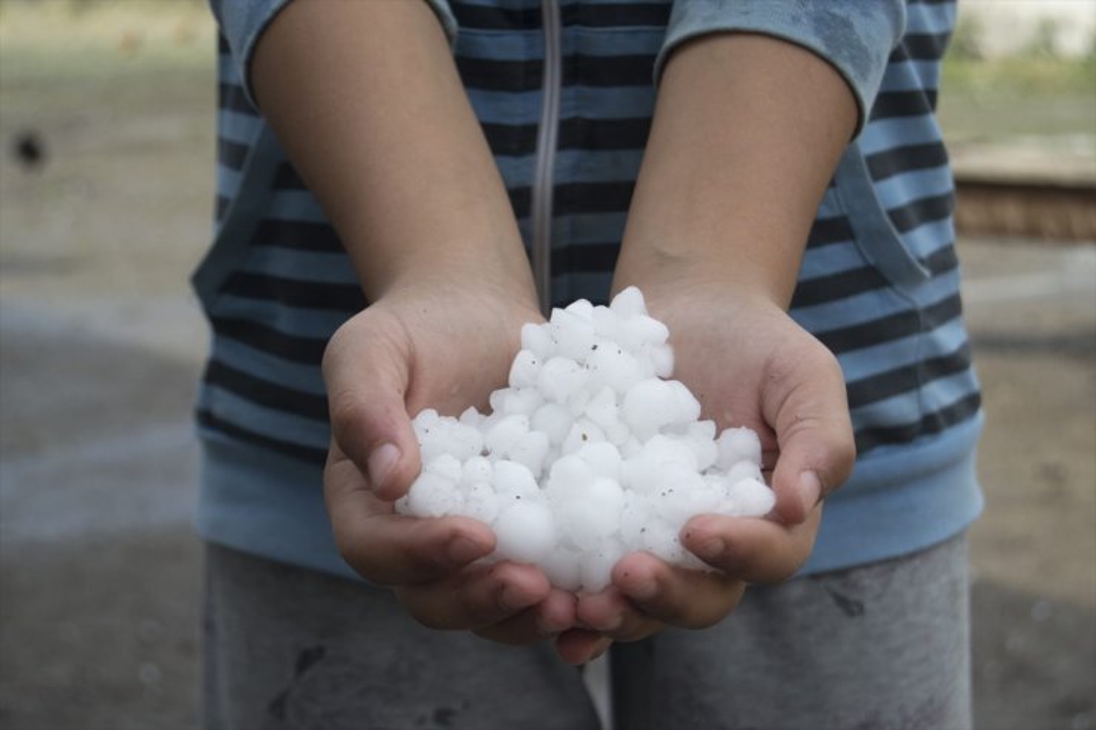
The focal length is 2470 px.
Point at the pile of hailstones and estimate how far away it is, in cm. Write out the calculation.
Position in the image: (588, 450)
Edge pixels: (422, 462), (757, 439)
Apparent size = √((757 - 422)² + (462 - 439)²) = 336 px
Real size ≈ 10.0 cm
Distance from the camera = focal length × real size / apparent size = 2470 × 10.0 / 336 = 73.5 cm
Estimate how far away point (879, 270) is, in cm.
80.2
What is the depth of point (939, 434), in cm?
81.8
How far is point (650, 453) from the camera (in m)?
0.74
